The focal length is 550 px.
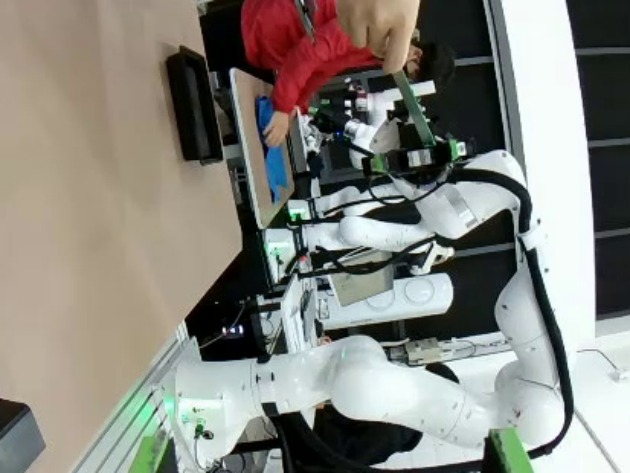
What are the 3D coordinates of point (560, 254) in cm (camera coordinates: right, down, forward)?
(231.8, 13.3, 488.1)

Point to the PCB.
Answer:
[411,98]

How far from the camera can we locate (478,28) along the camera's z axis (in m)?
4.622

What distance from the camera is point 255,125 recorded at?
7.147ft

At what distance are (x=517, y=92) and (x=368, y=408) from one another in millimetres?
4317

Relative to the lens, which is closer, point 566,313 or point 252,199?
point 252,199

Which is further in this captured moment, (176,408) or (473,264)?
(473,264)

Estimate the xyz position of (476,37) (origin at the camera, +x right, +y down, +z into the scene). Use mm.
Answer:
(1434, -1822, 4644)

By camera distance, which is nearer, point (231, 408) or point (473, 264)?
point (231, 408)

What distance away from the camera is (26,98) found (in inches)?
16.23

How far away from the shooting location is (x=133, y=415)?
808mm

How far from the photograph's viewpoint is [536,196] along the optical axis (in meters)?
4.767

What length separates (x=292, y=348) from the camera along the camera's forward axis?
2.263m

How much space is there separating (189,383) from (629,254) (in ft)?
17.194

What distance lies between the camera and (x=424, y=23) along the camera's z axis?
4651mm

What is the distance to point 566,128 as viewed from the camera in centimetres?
460.4

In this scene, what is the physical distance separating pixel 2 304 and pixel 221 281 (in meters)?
1.802

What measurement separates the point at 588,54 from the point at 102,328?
5218 mm
